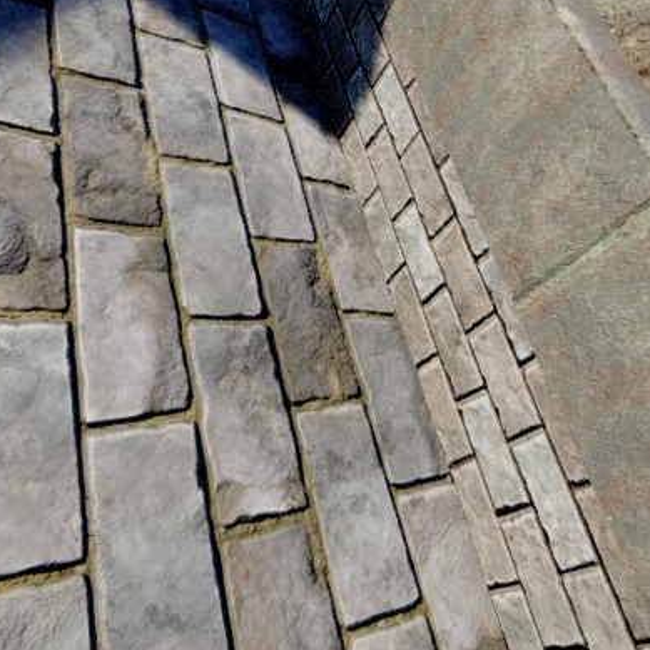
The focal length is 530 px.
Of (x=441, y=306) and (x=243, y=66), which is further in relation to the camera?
(x=243, y=66)

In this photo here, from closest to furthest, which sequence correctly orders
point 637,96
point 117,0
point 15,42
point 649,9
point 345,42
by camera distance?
1. point 637,96
2. point 649,9
3. point 15,42
4. point 117,0
5. point 345,42

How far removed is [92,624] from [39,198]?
1147 mm

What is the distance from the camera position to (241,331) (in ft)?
5.60

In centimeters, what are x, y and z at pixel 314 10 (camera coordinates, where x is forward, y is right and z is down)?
(265, -3, -153)

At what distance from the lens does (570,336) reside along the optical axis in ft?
4.57

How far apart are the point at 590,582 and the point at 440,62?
171cm

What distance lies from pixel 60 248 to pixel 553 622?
68.8 inches

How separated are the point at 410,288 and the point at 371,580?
3.34 ft

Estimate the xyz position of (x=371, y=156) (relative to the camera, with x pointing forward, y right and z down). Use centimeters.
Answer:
(223, 21, -70)

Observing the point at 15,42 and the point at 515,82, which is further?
the point at 15,42

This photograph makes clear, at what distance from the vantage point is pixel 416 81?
197cm

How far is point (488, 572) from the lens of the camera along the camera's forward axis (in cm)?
165

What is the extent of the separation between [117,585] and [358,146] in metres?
1.83

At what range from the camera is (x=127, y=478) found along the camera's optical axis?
53.0 inches

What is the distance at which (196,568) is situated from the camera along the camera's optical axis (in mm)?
1316

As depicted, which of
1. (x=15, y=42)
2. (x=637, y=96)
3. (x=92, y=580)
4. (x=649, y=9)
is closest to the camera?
(x=92, y=580)

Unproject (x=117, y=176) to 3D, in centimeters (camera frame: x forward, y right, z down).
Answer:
(182, -65, -48)

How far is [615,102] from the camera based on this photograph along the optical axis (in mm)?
1295

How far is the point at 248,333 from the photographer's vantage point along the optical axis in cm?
171

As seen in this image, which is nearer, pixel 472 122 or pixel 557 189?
pixel 557 189

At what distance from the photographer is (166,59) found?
216 centimetres

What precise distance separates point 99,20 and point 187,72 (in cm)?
34
